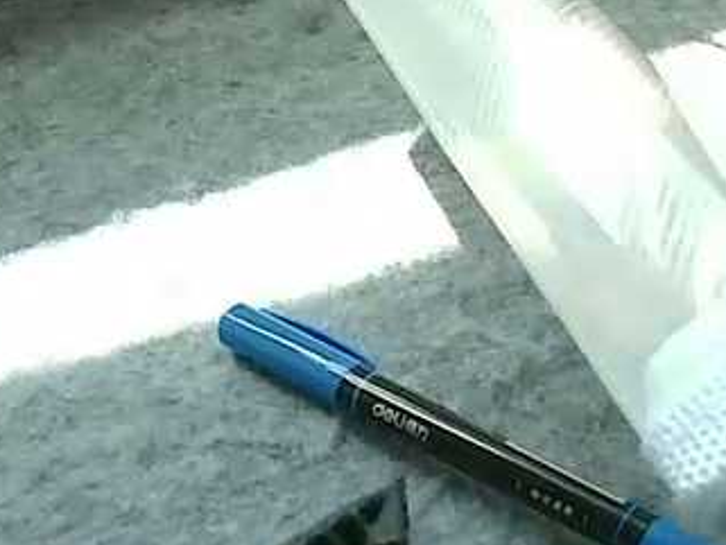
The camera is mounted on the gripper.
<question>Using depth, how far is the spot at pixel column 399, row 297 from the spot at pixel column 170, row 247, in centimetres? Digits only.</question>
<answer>6.7</answer>
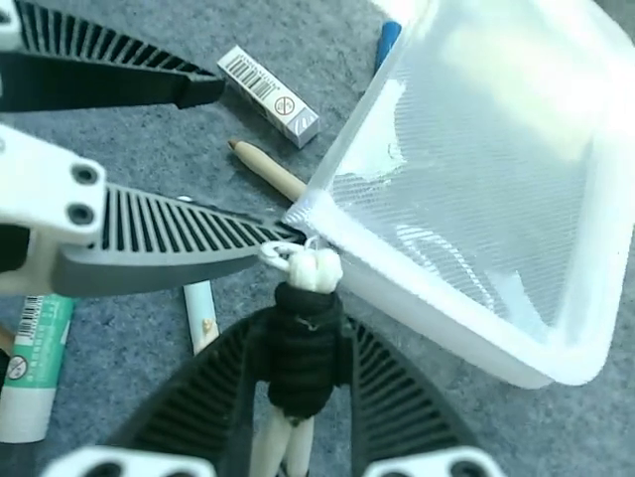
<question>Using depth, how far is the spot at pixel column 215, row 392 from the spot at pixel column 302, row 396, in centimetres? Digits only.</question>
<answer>2.6</answer>
